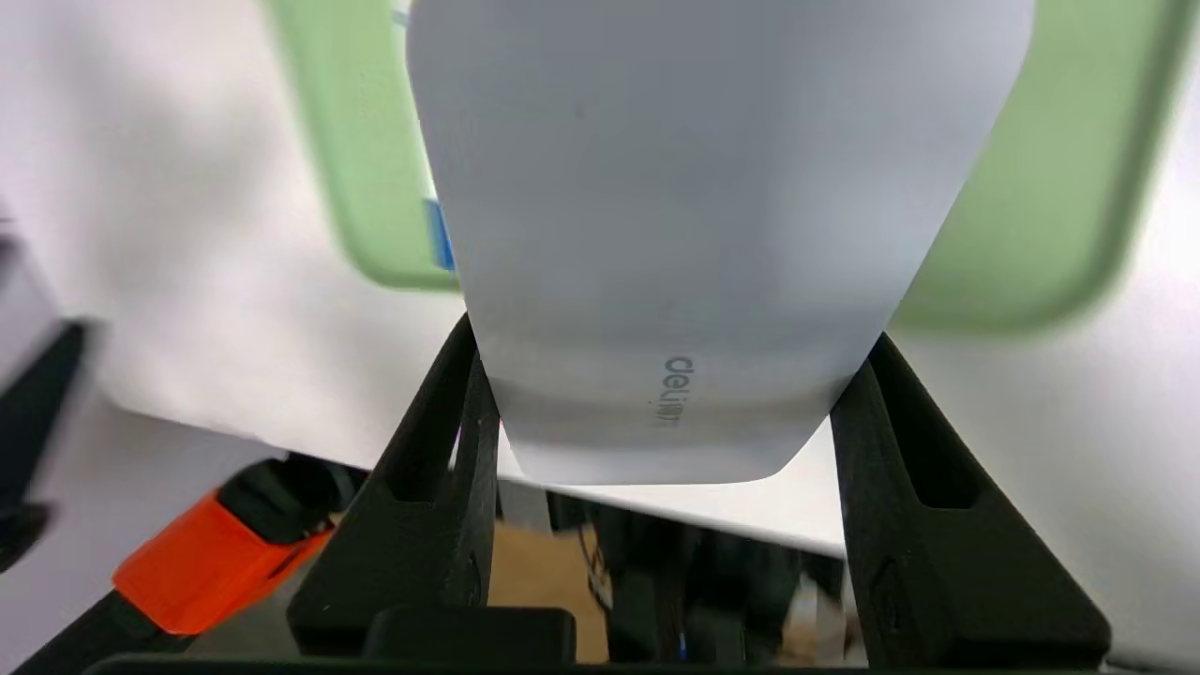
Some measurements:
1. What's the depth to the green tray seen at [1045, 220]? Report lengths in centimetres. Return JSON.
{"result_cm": 22.8}
